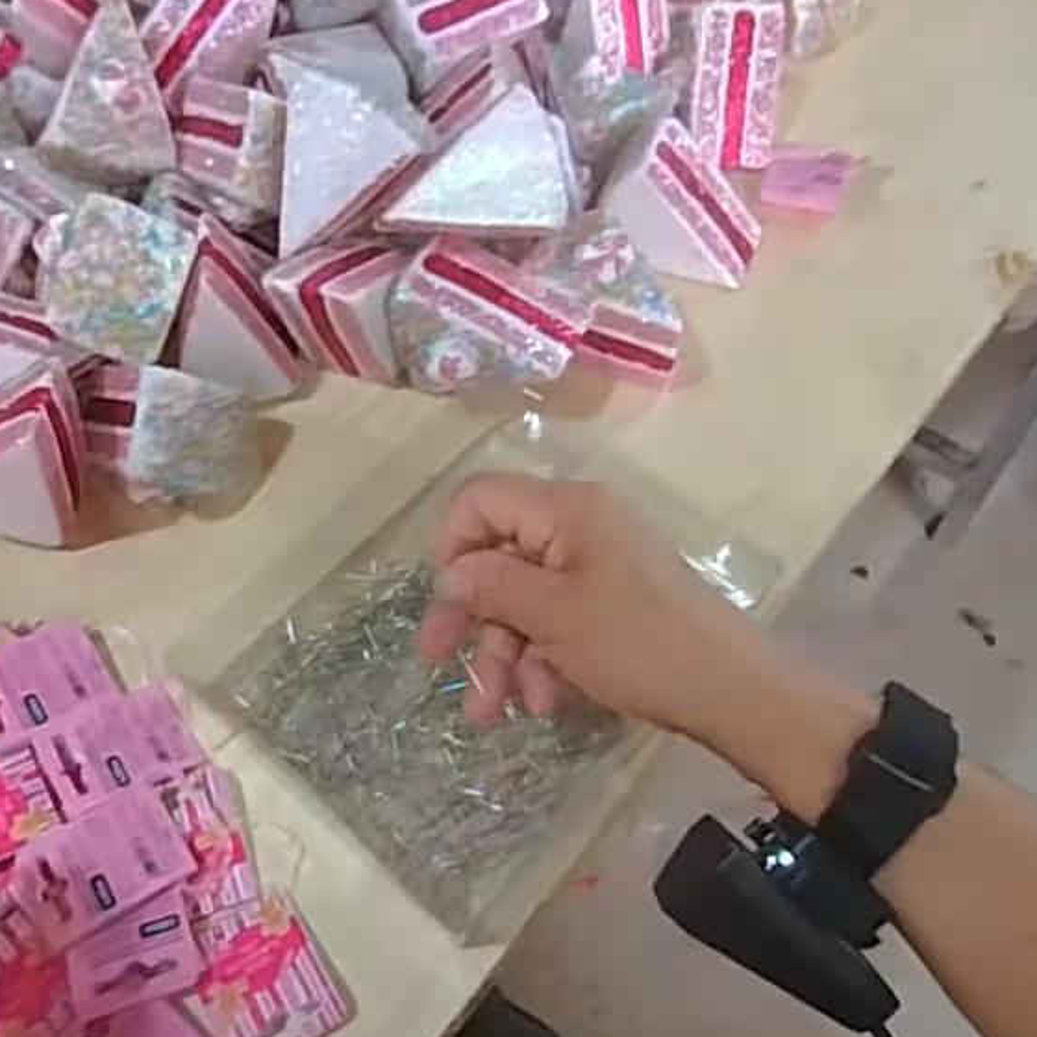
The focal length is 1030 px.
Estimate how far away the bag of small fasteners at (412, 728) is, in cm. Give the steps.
Opposite edges: (659, 480), (337, 822)
Physical size ≈ 20.8 cm
Size in pixels = √((659 − 337)² + (822 − 480)²) = 470 px
Distance from the camera = focal length × physical size / size in pixels = 1030 × 20.8 / 470 = 45.6 cm
